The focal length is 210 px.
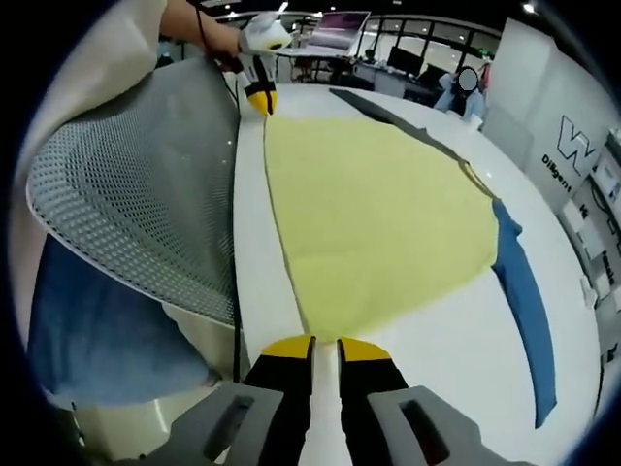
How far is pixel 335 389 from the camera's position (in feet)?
0.384

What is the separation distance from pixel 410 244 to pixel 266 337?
161 millimetres

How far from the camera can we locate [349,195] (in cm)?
22.7

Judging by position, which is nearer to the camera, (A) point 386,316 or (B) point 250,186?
(A) point 386,316

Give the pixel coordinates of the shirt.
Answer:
(378, 213)

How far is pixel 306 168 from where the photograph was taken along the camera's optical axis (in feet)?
0.809

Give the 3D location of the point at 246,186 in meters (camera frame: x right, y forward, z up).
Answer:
(-0.086, 0.218, 0.064)

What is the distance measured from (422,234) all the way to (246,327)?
0.643 feet

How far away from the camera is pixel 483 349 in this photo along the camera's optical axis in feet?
0.459

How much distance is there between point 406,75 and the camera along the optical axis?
185.4cm

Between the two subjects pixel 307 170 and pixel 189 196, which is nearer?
pixel 189 196

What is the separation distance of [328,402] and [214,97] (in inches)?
16.74

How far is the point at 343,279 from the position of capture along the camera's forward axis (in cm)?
16.7

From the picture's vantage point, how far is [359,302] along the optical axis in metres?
0.158

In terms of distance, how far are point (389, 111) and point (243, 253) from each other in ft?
1.859

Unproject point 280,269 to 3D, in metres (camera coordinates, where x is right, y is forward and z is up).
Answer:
(-0.034, 0.166, -0.022)

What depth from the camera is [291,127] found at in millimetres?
315

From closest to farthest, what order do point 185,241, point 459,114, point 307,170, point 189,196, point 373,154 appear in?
1. point 185,241
2. point 189,196
3. point 307,170
4. point 373,154
5. point 459,114
